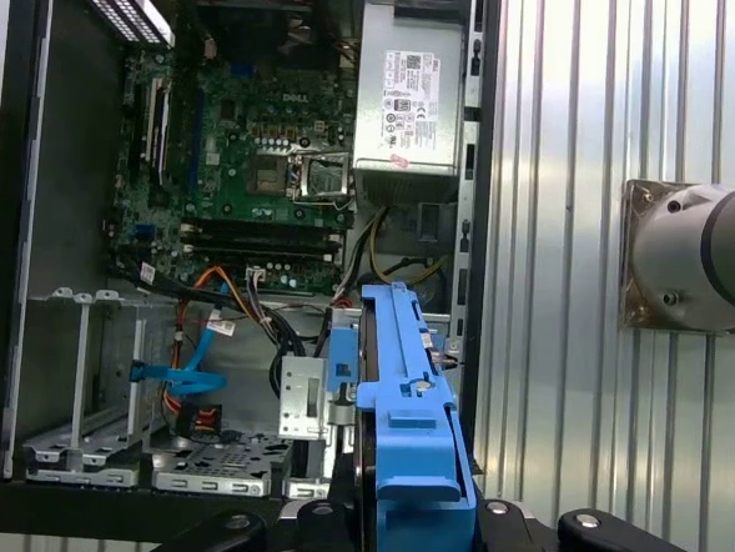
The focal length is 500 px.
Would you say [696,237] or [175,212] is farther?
[175,212]

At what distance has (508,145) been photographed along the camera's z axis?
0.538m

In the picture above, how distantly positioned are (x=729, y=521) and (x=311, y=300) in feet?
1.649

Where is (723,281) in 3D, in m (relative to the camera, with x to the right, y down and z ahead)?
(0.305, 0.005, 0.419)

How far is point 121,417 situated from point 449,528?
44.2 cm

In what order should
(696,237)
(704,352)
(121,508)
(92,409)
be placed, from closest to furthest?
(121,508), (696,237), (92,409), (704,352)

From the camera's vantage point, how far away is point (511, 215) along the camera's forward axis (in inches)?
21.06

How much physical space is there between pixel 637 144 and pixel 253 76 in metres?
0.418

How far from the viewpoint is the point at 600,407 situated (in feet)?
1.719

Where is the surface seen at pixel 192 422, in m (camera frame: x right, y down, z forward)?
(-0.121, 0.101, 0.339)

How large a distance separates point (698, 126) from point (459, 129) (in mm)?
341

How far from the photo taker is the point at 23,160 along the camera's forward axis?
0.359m

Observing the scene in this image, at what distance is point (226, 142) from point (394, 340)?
406 millimetres

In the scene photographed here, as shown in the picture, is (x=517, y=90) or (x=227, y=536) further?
(x=517, y=90)

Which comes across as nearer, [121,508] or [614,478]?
[121,508]

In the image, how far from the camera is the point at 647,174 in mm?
536

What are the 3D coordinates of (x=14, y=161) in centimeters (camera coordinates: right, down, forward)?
(-25.6, -8.3, 35.7)

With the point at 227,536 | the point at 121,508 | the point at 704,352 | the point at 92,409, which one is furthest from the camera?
the point at 704,352

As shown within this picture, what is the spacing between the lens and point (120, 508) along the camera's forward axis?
34.5 centimetres

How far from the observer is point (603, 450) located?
52.1cm

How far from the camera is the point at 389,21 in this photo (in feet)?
1.242

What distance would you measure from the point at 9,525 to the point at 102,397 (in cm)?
17.5

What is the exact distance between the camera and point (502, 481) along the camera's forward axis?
52.2cm
